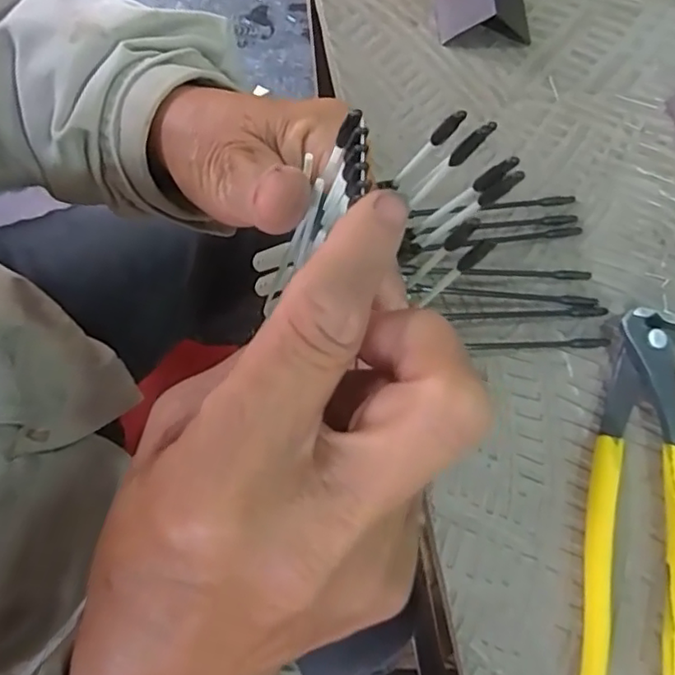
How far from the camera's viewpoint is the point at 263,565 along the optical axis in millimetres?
121

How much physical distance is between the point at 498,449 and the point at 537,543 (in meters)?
0.04

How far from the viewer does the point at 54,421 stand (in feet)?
1.31

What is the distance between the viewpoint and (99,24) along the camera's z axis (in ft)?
0.78

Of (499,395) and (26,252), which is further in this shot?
(26,252)

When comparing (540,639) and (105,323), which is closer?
(540,639)

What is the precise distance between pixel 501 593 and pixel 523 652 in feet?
0.08

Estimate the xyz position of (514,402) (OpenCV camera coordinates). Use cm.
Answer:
(8.3, 2.9, 28.4)

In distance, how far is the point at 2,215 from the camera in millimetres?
538

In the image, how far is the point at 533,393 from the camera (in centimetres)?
28.5

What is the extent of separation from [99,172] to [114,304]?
0.800ft

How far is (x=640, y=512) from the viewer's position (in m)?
0.28

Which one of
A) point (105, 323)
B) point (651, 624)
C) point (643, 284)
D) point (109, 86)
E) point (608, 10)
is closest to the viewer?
point (109, 86)

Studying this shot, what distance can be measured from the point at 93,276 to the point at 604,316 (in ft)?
1.23

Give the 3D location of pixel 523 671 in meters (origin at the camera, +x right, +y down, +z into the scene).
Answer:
(0.078, 0.137, 0.265)

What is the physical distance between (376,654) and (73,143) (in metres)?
0.44

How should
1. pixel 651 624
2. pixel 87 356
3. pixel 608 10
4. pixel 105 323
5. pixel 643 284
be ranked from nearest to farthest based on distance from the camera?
1. pixel 651 624
2. pixel 643 284
3. pixel 608 10
4. pixel 87 356
5. pixel 105 323

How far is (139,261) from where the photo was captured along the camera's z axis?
48.8 centimetres

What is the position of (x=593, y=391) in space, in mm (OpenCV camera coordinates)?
(122, 25, 286)

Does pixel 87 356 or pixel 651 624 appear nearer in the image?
pixel 651 624

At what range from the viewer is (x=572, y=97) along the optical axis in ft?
1.03

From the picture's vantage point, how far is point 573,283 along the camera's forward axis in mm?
292

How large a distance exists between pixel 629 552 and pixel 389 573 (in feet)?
0.60
